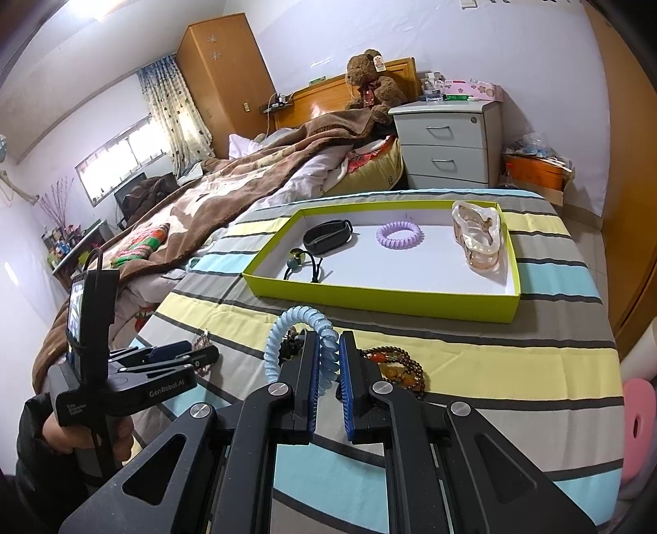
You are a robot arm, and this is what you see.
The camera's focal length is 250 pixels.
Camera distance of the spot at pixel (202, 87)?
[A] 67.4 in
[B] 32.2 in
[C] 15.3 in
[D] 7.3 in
[A] 67.4 in
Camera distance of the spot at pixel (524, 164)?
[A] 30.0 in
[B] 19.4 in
[A] 30.0 in
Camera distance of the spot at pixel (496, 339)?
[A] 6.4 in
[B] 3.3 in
[A] 6.4 in
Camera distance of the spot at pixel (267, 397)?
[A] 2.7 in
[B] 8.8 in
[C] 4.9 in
[A] 2.7 in
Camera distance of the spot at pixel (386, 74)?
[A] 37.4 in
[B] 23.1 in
[A] 37.4 in
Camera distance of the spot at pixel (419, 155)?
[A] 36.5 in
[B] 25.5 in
[A] 36.5 in
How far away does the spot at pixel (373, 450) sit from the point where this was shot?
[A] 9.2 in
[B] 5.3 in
[B] 5.3 in
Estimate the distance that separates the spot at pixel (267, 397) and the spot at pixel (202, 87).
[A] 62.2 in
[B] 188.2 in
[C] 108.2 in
[C] 108.2 in
